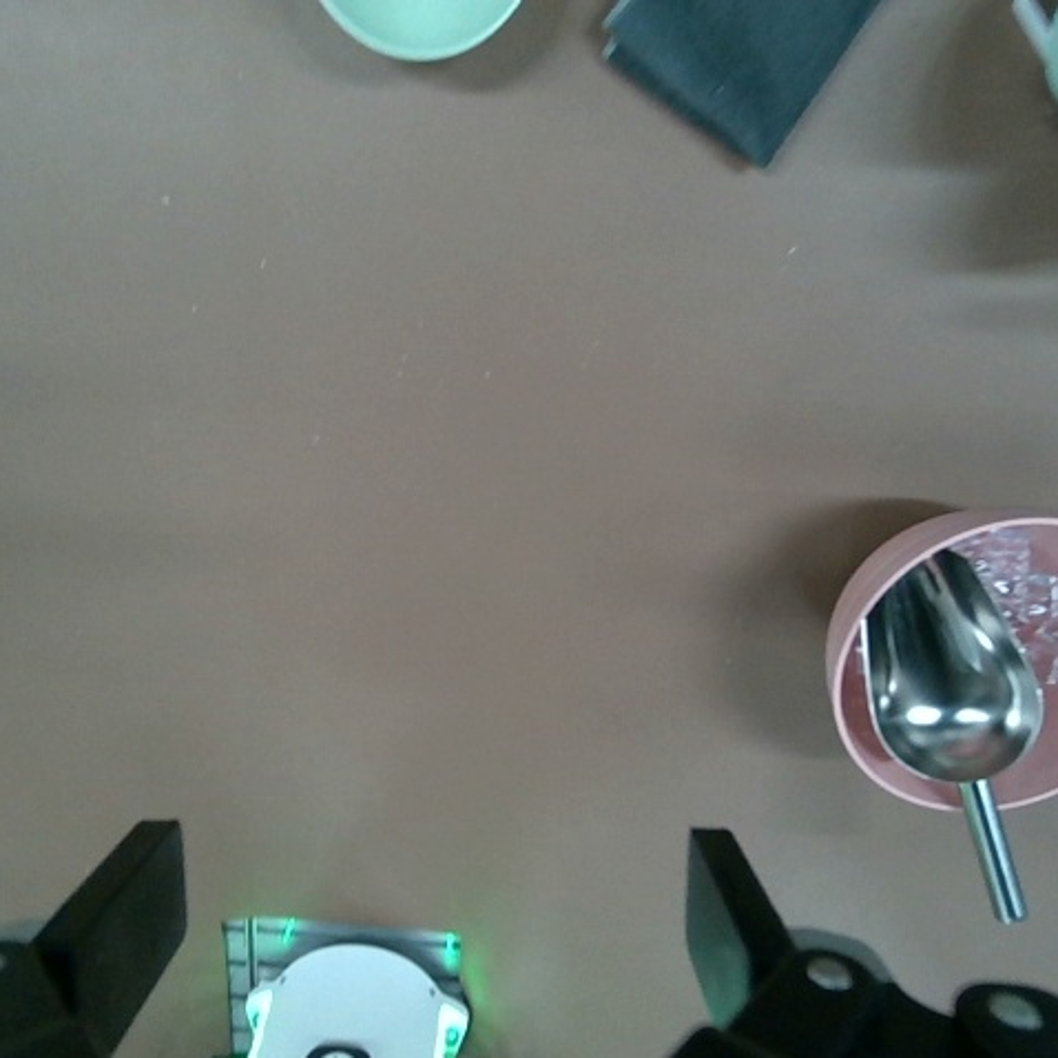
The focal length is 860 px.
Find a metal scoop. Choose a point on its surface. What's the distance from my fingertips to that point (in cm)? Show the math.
Where the fingertips would meet: pixel (442, 846), depth ≈ 16.4 cm
Metal scoop: pixel (997, 665), depth ≈ 51.1 cm
Ahead = object depth - fingertip depth = 51.1 - 16.4 = 34.7 cm
Right of the fingertips ≈ 31.0 cm
Down from the fingertips ≈ 1.9 cm
Total distance = sqrt(ahead^2 + right^2 + down^2) = sqrt(34.7^2 + 31.0^2 + 1.9^2) = 46.6 cm
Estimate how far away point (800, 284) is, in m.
0.513
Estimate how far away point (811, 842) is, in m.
0.663
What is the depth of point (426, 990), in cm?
70.0
